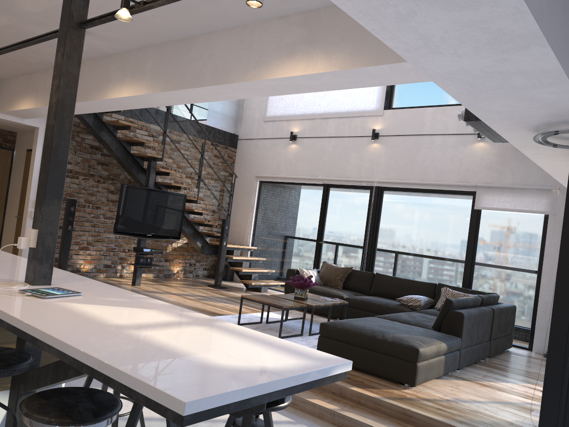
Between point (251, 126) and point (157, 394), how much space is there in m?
8.92

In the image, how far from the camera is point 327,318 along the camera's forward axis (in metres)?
6.92

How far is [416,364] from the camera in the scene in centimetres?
402

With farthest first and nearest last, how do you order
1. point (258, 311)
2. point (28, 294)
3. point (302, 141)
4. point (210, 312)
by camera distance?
point (302, 141)
point (258, 311)
point (210, 312)
point (28, 294)

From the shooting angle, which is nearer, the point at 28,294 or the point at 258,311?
the point at 28,294

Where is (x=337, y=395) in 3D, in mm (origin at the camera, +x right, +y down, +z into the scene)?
(422, 1386, 3917)

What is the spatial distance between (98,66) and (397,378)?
4152 millimetres

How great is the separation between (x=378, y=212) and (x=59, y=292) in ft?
20.3

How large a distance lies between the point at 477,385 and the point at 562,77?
3.05m

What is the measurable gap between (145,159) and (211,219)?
2.30 metres

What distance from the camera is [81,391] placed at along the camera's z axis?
1940 mm

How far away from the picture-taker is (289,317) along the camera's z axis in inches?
259

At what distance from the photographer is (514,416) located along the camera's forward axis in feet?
12.1

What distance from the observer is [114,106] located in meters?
5.20

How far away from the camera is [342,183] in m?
8.43

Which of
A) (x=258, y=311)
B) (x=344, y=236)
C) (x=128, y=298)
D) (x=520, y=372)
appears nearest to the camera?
(x=128, y=298)

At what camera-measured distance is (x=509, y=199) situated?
6708 millimetres

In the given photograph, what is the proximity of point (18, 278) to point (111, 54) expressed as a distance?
2.90m

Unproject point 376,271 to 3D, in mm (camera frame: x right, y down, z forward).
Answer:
(1488, 808, 7970)

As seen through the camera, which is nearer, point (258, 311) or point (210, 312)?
point (210, 312)

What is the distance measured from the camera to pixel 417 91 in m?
7.79

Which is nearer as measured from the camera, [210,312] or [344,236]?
[210,312]

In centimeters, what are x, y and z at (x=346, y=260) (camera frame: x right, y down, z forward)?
(105, 67, 834)
